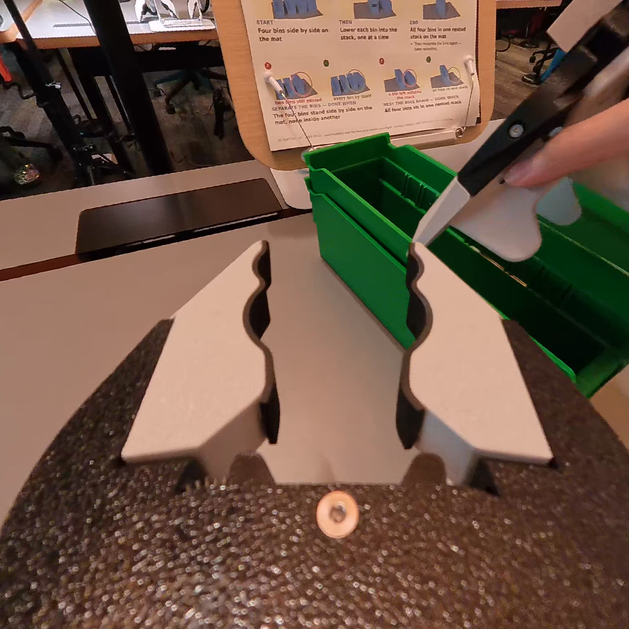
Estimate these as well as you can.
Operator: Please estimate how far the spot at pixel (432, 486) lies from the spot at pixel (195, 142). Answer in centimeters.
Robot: 246.9 cm
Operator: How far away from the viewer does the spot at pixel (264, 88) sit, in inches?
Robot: 13.2 in
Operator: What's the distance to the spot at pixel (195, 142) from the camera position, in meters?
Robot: 2.112 m
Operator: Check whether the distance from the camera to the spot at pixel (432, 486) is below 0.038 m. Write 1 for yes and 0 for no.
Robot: 0
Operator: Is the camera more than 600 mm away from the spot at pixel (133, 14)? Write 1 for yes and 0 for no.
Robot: 1
